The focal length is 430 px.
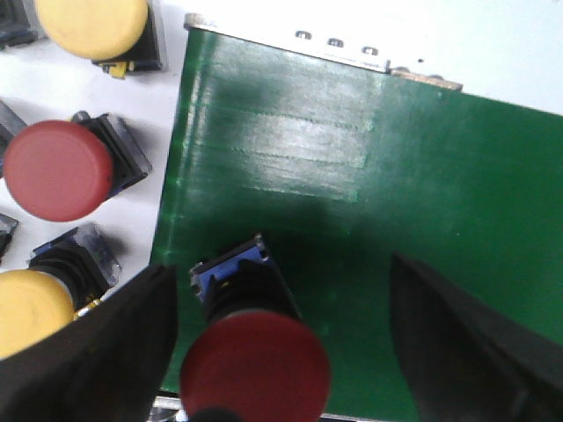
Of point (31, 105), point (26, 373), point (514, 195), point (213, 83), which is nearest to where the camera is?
point (26, 373)

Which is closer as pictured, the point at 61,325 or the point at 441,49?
the point at 61,325

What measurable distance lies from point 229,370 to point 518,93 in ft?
0.76

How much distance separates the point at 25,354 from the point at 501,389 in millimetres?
78

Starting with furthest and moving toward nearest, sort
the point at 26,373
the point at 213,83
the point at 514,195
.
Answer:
the point at 514,195 → the point at 213,83 → the point at 26,373

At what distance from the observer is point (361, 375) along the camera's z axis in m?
0.19

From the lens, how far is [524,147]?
0.598 feet

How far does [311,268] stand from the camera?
7.20 inches

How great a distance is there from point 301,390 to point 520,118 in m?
0.14

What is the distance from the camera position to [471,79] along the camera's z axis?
245 millimetres

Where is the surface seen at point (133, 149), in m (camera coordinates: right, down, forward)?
(-0.075, -0.021, 0.217)

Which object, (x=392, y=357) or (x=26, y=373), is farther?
(x=392, y=357)

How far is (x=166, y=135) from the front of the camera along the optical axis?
234 mm

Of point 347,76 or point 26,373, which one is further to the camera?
point 347,76

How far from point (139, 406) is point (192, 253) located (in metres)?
0.09

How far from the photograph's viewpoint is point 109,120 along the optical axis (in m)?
0.21

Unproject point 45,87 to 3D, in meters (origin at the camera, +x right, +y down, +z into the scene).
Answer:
(-0.121, -0.053, 0.223)

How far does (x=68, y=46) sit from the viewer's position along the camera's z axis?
155 mm

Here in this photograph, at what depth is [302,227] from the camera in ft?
0.59

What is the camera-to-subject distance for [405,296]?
0.375 feet

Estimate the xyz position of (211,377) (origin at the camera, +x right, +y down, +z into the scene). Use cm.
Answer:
(-1.6, 4.1, 9.6)

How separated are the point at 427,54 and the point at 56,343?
22.8cm

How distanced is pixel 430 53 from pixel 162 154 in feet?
0.52
